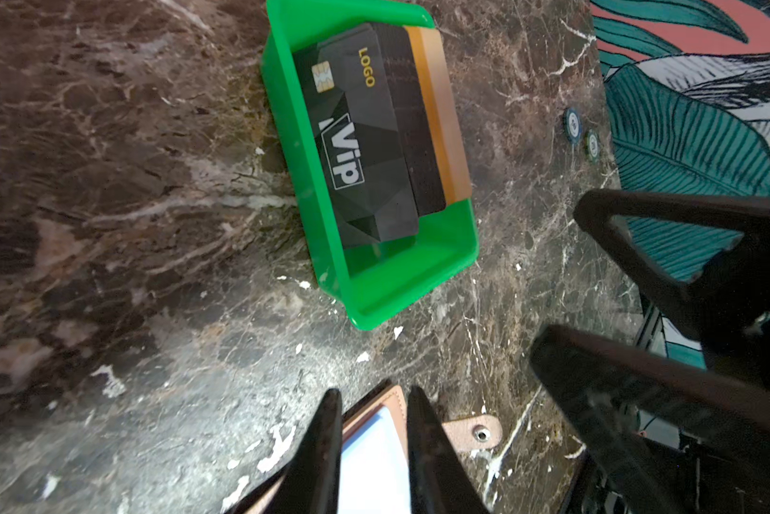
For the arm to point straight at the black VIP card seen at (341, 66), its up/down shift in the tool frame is 8.2cm up.
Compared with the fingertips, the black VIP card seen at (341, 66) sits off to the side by 1.2cm left.
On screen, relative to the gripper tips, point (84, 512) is lower.
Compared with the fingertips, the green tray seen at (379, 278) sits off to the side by 0.6cm right.
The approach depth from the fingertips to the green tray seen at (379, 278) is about 7.9cm.
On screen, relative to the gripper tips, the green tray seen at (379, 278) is higher.
